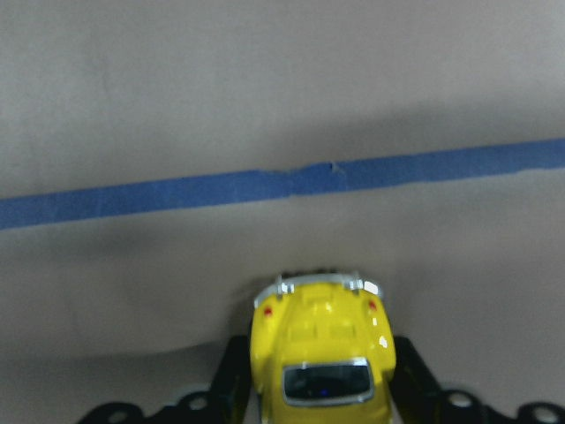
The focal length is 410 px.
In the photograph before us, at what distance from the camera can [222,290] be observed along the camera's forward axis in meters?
0.152

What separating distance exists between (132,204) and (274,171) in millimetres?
51

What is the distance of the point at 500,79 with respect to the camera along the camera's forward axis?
0.447 ft

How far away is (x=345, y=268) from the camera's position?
0.495 feet

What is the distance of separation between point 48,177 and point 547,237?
0.180m

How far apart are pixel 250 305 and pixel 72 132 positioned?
8.6 cm

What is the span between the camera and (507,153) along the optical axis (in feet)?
0.467

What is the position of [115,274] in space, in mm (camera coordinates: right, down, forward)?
(-63, 23, 149)

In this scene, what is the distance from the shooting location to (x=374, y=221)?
14.7 cm

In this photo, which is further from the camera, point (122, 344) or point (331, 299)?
point (122, 344)

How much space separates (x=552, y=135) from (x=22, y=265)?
193mm

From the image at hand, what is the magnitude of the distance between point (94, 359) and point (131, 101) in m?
0.099

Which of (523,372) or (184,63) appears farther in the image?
(523,372)

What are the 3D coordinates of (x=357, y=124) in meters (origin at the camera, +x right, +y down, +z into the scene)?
(0.024, -0.029, 0.138)

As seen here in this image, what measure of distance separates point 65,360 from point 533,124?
19.2 cm

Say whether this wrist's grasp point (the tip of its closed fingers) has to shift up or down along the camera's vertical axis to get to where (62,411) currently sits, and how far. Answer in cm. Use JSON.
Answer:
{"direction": "down", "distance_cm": 2.1}

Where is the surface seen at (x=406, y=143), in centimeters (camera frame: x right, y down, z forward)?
(4.1, -2.3, 14.0)

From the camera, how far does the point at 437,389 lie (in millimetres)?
118

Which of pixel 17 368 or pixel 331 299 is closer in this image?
pixel 331 299

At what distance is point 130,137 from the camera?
13.7cm

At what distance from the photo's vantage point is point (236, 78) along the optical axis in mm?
134

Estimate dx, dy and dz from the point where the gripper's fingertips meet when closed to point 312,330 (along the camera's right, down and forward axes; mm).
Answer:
(-3, -20, -30)

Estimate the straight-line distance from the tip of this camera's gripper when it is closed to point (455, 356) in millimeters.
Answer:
55

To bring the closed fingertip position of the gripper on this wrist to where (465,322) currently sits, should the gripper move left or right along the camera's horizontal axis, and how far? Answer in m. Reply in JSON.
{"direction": "right", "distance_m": 0.058}

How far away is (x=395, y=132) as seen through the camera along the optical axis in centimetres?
13.9
